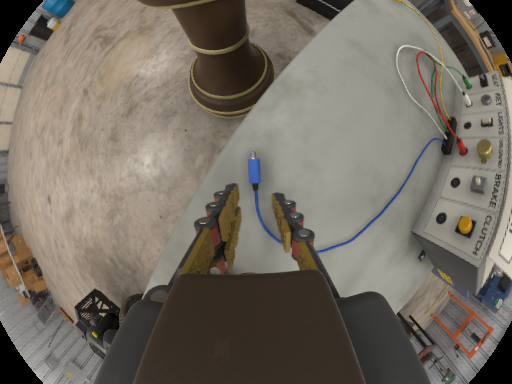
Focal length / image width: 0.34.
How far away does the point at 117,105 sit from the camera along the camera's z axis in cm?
99.1

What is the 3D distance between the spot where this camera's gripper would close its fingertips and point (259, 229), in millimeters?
59

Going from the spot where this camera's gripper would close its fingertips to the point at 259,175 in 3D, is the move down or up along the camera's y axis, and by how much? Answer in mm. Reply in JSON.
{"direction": "up", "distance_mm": 36}

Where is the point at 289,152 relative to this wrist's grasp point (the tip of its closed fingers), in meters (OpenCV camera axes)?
(0.040, -0.065, 0.034)

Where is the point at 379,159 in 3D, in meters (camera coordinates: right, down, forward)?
(0.178, -0.047, 0.202)

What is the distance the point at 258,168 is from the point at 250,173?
1.1 centimetres

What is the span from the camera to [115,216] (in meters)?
1.14

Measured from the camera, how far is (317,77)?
0.608 feet

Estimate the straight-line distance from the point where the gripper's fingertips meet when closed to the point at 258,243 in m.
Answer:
0.07

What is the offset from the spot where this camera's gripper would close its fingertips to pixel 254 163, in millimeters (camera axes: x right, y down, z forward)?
(-2, -49, 23)

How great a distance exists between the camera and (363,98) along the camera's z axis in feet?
0.62

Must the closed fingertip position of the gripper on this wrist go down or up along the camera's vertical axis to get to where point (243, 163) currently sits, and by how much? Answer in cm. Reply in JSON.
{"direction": "up", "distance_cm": 5.2}

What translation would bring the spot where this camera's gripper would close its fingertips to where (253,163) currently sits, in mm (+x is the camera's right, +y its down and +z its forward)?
(-3, -49, 23)

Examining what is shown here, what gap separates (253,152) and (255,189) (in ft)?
0.14

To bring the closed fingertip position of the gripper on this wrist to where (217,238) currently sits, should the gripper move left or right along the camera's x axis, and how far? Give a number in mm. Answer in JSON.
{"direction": "left", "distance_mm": 24}

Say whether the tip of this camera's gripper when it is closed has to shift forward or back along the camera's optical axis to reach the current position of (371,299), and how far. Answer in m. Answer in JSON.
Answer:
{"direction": "back", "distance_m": 0.130}

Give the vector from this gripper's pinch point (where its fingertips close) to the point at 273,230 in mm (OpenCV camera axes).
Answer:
(22, 32, 50)

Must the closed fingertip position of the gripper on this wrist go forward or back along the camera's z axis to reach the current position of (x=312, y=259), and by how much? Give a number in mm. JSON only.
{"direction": "back", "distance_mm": 84}

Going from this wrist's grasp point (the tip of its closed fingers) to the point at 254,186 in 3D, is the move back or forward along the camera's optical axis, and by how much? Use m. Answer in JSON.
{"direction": "forward", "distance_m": 0.031}
